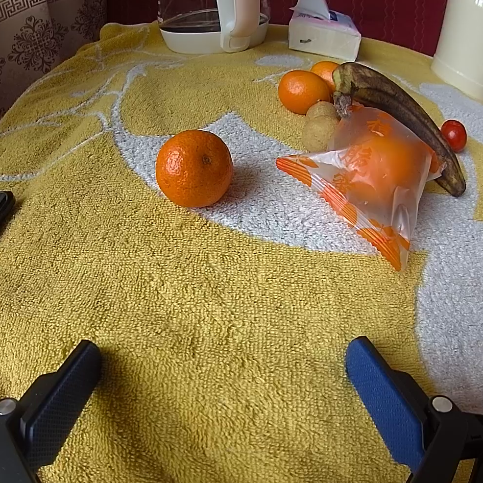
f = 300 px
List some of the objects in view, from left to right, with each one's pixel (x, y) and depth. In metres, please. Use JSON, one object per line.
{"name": "orange fruit", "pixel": [194, 168], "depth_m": 0.135}
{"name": "orange fruit", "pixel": [298, 90], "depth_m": 0.198}
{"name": "orange fruit", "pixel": [324, 69], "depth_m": 0.209}
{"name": "brown banana", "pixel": [353, 81], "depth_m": 0.142}
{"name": "clear plastic fruit packet", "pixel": [374, 171], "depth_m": 0.120}
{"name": "orange fruit", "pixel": [376, 166], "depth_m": 0.119}
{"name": "red cherry tomato", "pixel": [453, 131], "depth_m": 0.181}

